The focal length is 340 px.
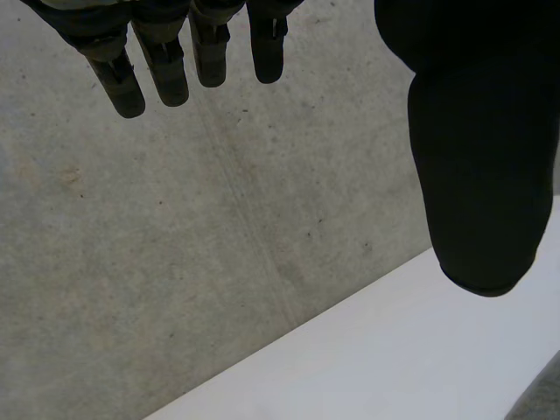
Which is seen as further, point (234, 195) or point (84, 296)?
point (234, 195)

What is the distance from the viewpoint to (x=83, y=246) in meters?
0.549

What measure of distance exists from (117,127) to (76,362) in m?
0.385

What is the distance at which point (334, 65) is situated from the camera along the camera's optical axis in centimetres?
74.0

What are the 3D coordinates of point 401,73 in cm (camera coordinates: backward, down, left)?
(-80.2, -32.7, -28.2)

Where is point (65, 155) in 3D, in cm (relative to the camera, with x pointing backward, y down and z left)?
(-55.0, -9.3, 34.8)

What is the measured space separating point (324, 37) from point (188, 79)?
0.315 m

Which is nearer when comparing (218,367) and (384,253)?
(218,367)

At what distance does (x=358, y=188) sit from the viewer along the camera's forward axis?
73.5 cm

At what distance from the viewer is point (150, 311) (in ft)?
1.885

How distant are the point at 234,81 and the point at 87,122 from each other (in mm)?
270

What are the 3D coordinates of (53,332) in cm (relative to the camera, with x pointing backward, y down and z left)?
(-52.5, 18.5, 35.0)

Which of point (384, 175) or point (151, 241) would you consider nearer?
point (151, 241)

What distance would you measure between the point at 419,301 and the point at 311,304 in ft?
0.690

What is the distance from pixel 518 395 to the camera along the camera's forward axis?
297 millimetres

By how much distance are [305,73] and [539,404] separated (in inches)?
25.44

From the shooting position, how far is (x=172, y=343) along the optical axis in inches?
22.93

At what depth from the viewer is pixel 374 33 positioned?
0.784 meters

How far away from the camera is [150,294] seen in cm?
57.7

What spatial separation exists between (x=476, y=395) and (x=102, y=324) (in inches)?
20.58

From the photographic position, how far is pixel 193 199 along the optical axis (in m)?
0.614
